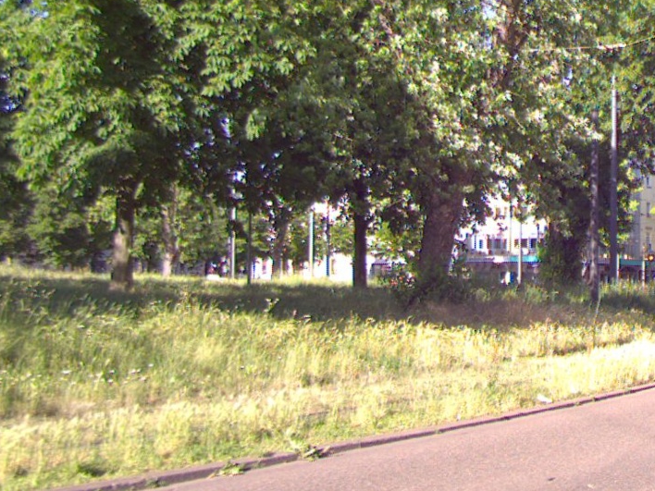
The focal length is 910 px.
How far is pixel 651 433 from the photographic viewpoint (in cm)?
808

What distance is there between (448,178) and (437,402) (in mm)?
9141

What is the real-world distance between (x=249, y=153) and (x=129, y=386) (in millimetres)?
13747

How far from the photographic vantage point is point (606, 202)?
47106mm

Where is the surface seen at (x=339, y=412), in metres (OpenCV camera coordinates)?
(0.15, 1.64, 9.45)

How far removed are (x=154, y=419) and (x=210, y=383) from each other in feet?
9.22

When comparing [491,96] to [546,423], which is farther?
[491,96]

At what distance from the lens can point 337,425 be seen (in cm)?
870

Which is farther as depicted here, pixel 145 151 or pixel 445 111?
pixel 145 151

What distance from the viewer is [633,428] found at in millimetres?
8233

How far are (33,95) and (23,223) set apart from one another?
6411 centimetres

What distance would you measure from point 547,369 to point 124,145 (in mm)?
12514

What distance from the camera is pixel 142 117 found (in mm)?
26218

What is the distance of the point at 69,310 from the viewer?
14969mm

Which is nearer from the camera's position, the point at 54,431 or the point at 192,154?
the point at 54,431

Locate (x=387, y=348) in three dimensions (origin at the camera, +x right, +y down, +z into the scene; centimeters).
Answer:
(98, 160, 1479)

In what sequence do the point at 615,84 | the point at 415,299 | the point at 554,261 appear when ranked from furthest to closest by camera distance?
the point at 554,261, the point at 615,84, the point at 415,299

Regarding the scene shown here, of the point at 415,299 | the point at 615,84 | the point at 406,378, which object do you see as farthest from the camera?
the point at 615,84

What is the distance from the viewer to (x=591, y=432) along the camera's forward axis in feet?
26.7

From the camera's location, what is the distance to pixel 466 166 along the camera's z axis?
21346 millimetres

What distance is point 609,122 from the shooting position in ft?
141

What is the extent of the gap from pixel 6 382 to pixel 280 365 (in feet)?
10.9

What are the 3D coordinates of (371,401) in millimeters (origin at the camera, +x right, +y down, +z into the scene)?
(498, 1629, 9967)
